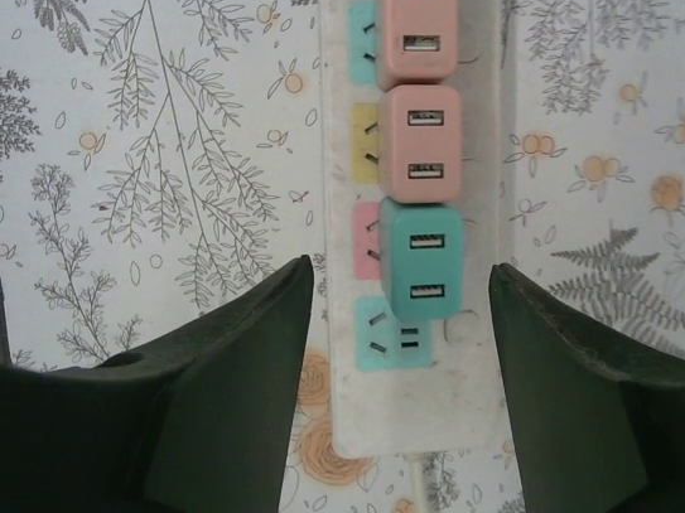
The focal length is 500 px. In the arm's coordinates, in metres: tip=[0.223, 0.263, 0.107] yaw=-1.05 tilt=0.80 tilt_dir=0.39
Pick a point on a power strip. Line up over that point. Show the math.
Power strip: at (427, 398)
Spot straight below the gripper: (392, 258)
Offset right in the picture ≈ 0.022 m
Offset up in the picture ≈ -0.075 m
Picture right, in the arm's axes = (cos(yaw), sin(yaw)) = (cos(-1.05), sin(-1.05)) = (0.498, -0.867)
Picture up, in the arm's axes = (-sin(yaw), cos(yaw)) = (0.867, 0.498)
Move = offset right * picture right + offset up * picture up = 0.022 * (0.498, -0.867) + (-0.075) * (0.867, 0.498) = (-0.054, -0.056) m
New position = tip + move = (0.223, 0.263) + (-0.054, -0.056) = (0.169, 0.207) m
Distance to move = sqrt((-0.054)^2 + (-0.056)^2) = 0.078 m
Lined up before moving (within 0.02 m)? 0.078 >= 0.02, so no
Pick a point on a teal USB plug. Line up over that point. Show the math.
Teal USB plug: at (421, 245)
Spot straight below the gripper: (392, 258)
Offset right in the picture ≈ 0.011 m
Offset up in the picture ≈ 0.004 m
Picture right, in the arm's axes = (cos(yaw), sin(yaw)) = (cos(-1.05), sin(-1.05)) = (0.498, -0.867)
Picture up, in the arm's axes = (-sin(yaw), cos(yaw)) = (0.867, 0.498)
Move = offset right * picture right + offset up * picture up = 0.011 * (0.498, -0.867) + 0.004 * (0.867, 0.498) = (0.009, -0.008) m
New position = tip + move = (0.223, 0.263) + (0.009, -0.008) = (0.232, 0.255) m
Distance to move = sqrt(0.009^2 + (-0.008)^2) = 0.012 m
Lined up before moving (within 0.02 m)? 0.012 < 0.02, so yes
